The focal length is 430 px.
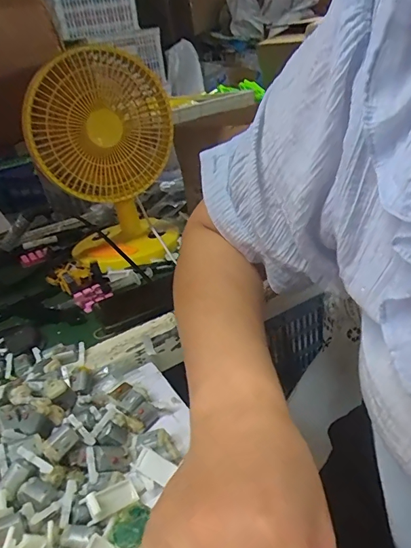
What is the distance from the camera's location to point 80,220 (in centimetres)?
98.3

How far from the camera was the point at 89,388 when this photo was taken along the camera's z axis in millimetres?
444

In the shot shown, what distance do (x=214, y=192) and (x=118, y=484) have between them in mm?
243

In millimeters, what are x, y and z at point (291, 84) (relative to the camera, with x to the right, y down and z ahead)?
(55, -122, 276)

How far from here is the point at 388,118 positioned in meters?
0.211

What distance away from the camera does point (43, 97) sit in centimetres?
62.9

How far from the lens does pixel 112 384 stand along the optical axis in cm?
45.1

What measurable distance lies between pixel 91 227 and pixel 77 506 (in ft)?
2.299

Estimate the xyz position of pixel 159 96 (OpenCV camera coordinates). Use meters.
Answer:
(-0.072, -0.275, 0.663)

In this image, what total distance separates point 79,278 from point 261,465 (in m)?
0.520

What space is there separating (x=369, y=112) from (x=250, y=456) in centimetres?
17.7

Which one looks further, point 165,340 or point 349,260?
point 165,340

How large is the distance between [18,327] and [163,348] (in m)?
0.224

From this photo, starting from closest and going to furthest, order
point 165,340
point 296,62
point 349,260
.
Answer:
point 349,260, point 296,62, point 165,340

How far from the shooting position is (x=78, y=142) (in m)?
0.635

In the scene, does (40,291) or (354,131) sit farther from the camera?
(40,291)

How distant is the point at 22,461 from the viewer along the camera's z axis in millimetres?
326

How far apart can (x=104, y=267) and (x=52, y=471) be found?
399 mm

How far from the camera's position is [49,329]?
0.584 m

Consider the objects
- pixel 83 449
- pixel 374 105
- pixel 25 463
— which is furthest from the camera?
pixel 83 449

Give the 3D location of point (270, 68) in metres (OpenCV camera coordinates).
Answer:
(0.257, -0.809, 1.683)

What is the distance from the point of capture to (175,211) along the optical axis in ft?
2.896
